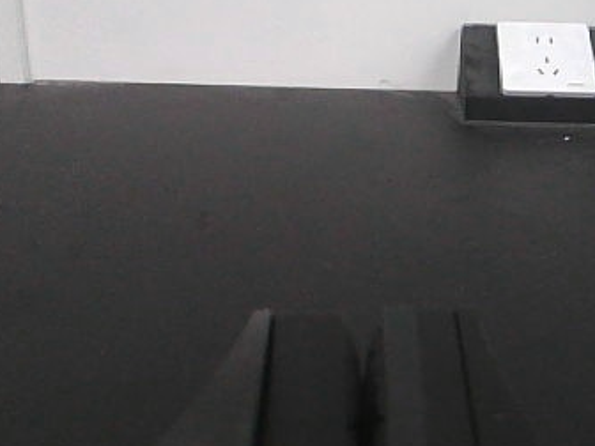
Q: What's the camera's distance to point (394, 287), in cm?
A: 50.3
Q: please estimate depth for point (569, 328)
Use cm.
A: 46.4
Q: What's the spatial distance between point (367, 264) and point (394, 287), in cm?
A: 3.0
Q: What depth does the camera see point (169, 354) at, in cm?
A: 44.8
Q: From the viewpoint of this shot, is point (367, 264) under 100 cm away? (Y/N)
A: Y
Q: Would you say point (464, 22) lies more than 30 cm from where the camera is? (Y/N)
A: Y
